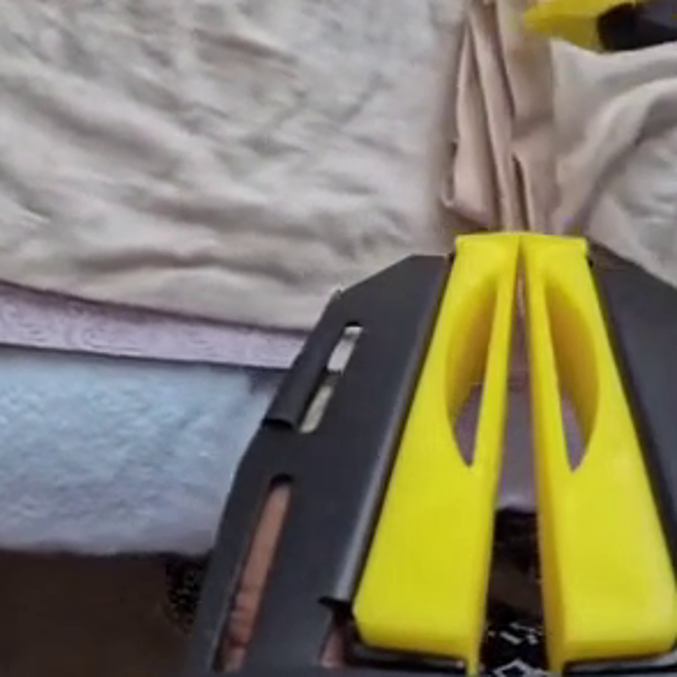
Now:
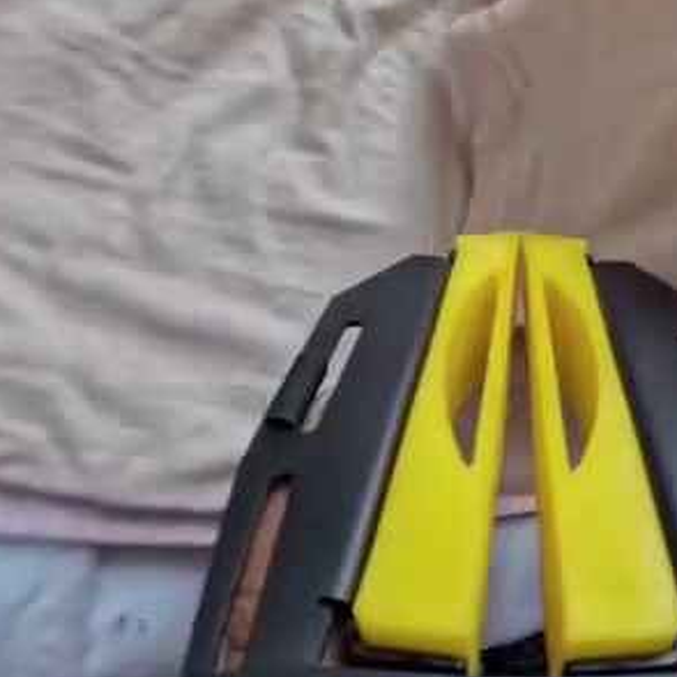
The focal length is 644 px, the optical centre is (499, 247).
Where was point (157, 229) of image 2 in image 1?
[82, 35]
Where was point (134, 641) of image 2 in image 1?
[11, 424]
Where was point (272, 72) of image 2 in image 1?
out of view
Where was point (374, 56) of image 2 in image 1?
out of view
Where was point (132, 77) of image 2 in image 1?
out of view
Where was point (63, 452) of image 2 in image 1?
out of view
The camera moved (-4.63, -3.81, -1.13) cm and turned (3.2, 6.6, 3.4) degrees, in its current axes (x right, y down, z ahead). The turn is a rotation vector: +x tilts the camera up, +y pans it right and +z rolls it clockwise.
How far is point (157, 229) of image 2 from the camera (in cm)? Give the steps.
Same point in image 1: (82, 35)
Lens distortion: too large to triangulate
Depth ~ 15.0 cm
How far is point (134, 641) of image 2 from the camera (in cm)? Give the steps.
Same point in image 1: (11, 424)
Lens distortion: too large to triangulate
Depth ~ 12.9 cm
